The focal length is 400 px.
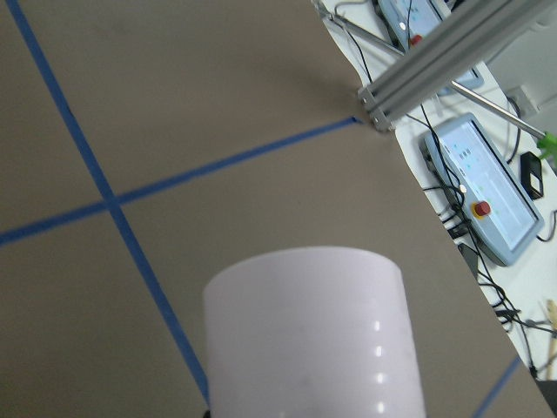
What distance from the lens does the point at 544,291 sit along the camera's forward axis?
2.700 ft

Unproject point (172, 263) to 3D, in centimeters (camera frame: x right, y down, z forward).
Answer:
(-9.5, 4.9, 35.7)

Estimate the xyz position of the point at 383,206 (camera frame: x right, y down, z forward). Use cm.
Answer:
(13.4, -0.1, 52.1)

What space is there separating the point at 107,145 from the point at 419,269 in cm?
39.1

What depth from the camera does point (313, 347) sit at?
4.39 inches

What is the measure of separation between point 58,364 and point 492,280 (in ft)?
2.31

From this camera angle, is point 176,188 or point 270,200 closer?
point 176,188

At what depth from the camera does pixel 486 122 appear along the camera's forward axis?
96.3cm

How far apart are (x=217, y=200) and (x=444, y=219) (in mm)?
482

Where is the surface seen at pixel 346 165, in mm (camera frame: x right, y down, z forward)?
(86, -53, 515)

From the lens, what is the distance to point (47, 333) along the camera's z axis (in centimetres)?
29.2

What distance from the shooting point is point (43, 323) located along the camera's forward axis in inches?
11.52

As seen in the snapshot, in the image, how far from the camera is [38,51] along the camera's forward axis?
366 millimetres

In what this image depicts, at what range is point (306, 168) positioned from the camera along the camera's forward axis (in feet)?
1.57

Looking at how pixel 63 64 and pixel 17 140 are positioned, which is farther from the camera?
pixel 63 64

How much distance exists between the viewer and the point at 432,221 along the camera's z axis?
0.56 metres

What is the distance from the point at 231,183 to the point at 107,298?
0.16m

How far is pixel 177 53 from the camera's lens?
1.461 ft

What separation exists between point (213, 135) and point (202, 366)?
0.23 m

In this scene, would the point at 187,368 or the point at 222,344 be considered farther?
the point at 187,368

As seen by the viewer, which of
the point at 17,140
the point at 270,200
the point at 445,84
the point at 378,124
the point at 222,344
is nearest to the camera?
the point at 222,344

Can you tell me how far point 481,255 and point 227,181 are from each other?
559mm

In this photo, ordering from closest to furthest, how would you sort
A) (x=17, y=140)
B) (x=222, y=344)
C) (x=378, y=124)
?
(x=222, y=344)
(x=17, y=140)
(x=378, y=124)
